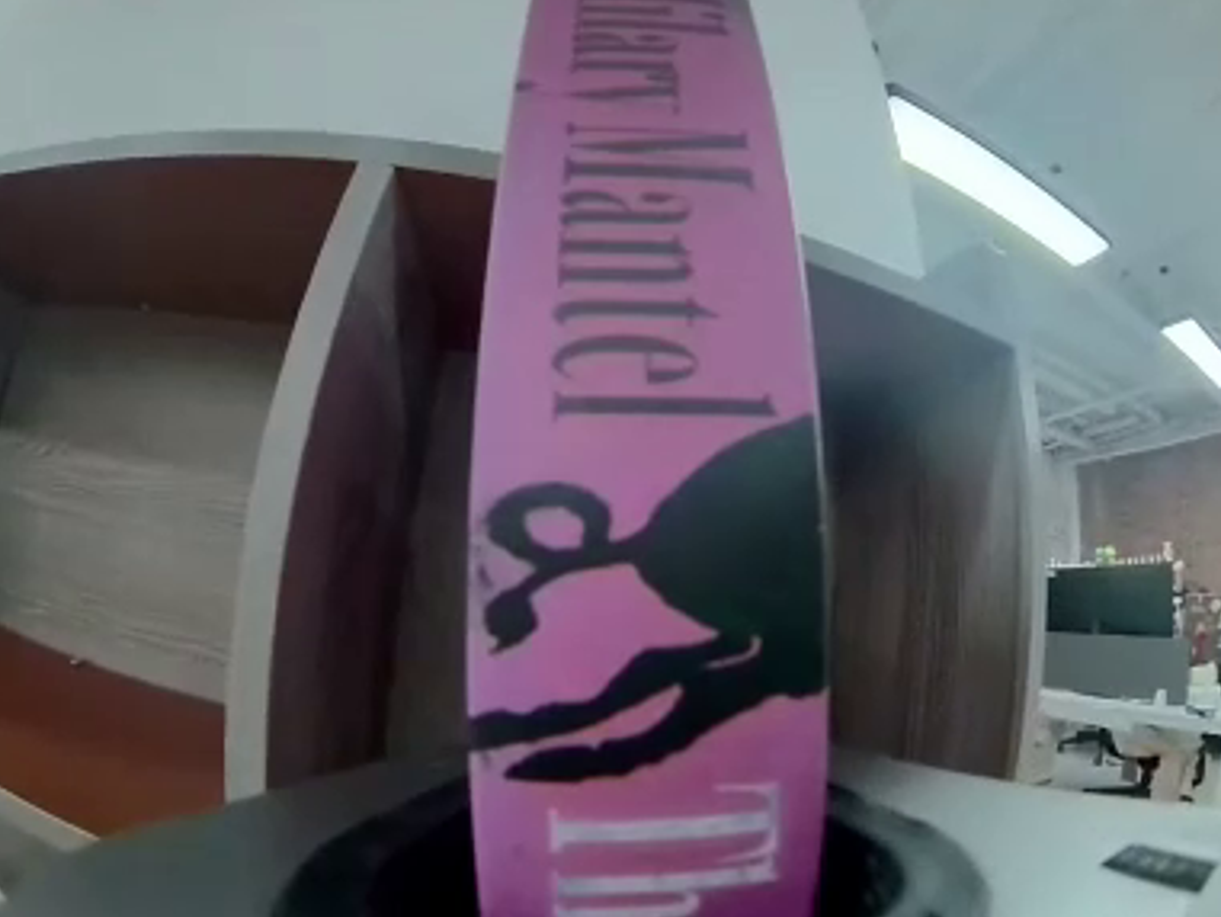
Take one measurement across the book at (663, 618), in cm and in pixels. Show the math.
True size ≈ 4.3 cm
Edge pixels: (469, 618), (825, 618)
Apparent size = 825 − 469 = 356 px
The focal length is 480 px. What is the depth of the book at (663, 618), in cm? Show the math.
Depth = focal length × true size / apparent size = 480 × 4.3 / 356 = 5.8 cm
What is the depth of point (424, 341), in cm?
20.4
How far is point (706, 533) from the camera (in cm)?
5.7
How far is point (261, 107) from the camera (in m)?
0.25
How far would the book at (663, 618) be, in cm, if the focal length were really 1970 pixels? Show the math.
Depth = focal length × true size / apparent size = 1970 × 4.3 / 356 = 23.8 cm
